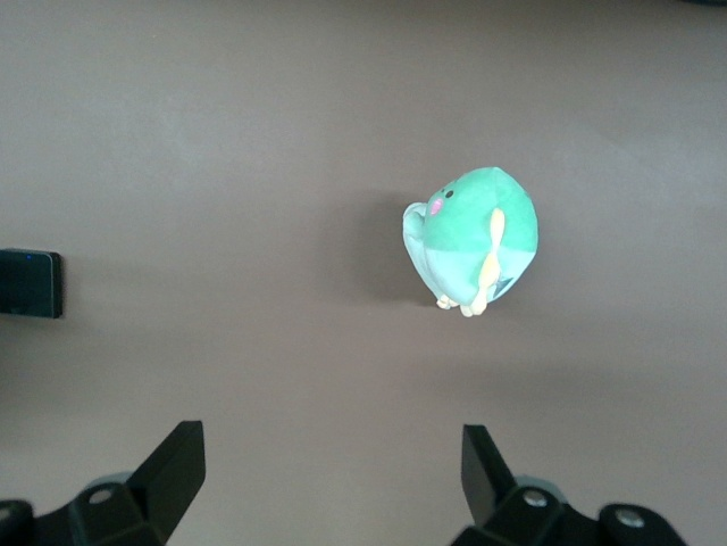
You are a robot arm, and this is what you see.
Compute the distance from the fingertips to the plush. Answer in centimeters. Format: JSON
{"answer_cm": 25.1}
